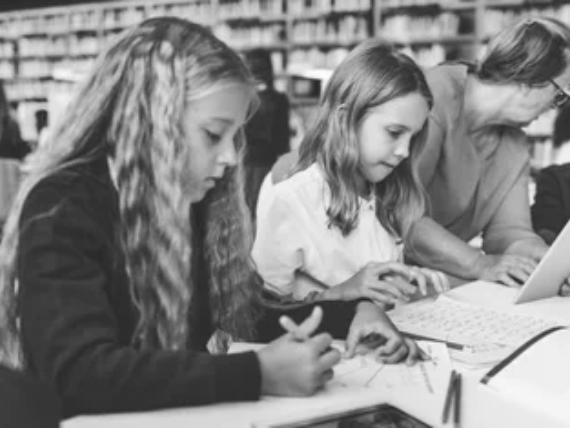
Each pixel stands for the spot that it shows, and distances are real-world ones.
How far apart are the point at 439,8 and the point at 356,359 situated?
20.2 feet

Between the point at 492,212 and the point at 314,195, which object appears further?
the point at 492,212

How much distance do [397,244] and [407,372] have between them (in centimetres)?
67

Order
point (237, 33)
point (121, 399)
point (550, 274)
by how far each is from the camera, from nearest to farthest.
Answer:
point (121, 399) < point (550, 274) < point (237, 33)

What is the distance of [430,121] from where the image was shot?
170 cm

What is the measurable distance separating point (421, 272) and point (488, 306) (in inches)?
5.7

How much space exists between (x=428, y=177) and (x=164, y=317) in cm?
94

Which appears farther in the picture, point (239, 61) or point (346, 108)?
point (346, 108)

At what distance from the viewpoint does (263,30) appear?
7.94 m

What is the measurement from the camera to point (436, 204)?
1864 millimetres

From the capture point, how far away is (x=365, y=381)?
899 millimetres

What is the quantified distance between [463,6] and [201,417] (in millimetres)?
6246

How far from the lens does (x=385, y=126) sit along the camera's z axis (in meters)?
1.42

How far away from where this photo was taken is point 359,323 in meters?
1.03

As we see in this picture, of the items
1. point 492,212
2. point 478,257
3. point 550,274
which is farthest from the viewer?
point 492,212

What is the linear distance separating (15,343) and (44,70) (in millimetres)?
9858

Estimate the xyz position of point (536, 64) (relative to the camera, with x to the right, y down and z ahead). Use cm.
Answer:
(55, -33, 165)

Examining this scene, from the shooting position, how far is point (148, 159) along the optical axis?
3.17ft

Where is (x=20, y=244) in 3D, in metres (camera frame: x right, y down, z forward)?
(-0.29, 0.03, 0.88)

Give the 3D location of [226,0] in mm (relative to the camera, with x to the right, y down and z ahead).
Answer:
(-611, -2262, 8231)

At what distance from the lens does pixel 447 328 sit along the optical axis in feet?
3.74

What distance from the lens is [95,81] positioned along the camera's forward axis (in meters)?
1.00
